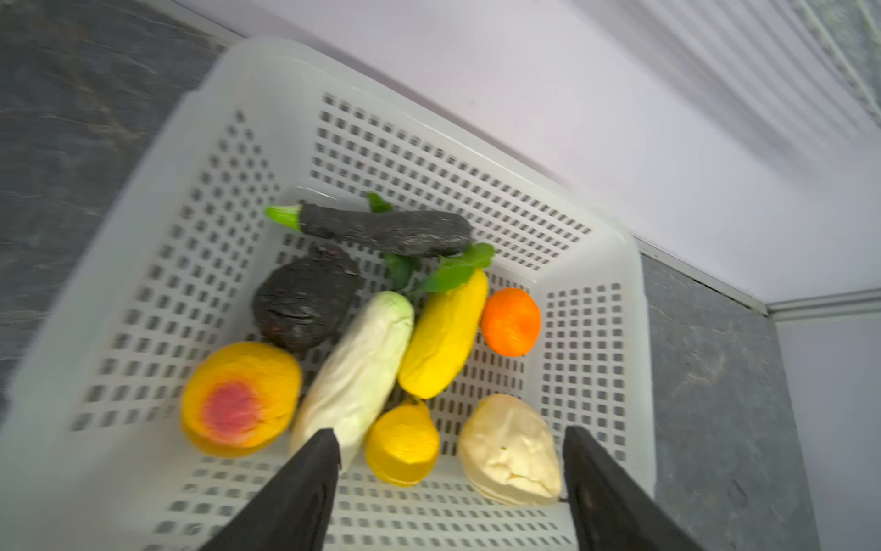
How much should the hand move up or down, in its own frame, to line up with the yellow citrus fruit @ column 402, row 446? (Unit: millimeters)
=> Down 106 millimeters.
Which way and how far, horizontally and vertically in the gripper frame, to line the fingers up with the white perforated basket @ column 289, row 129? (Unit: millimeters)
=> Left 110 millimeters; up 74 millimeters.
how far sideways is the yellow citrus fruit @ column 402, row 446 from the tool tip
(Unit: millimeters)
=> Left 28 millimeters.
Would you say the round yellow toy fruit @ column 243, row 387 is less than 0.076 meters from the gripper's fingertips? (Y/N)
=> N.
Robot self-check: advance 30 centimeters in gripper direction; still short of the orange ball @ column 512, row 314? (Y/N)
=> N.
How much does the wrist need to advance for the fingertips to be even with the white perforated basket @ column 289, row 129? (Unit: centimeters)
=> Around 18.2 centimeters.
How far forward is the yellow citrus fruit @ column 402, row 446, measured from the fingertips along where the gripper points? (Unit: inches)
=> Around 3.0 inches.
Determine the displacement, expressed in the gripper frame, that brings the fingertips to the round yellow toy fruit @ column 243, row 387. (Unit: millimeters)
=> Left 110 millimeters; down 42 millimeters; forward 65 millimeters.
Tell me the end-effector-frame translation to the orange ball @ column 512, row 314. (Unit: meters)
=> Right 0.063 meters; down 0.071 meters; forward 0.173 meters.
